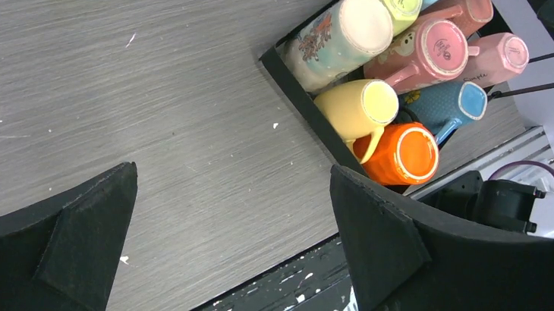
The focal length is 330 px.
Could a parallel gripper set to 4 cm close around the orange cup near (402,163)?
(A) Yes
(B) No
B
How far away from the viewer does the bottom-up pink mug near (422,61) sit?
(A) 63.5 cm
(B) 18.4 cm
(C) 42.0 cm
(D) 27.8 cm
C
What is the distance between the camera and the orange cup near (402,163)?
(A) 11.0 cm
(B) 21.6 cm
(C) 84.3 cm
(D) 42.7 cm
D
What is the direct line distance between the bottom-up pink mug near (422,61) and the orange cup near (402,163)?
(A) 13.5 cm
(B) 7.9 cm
A
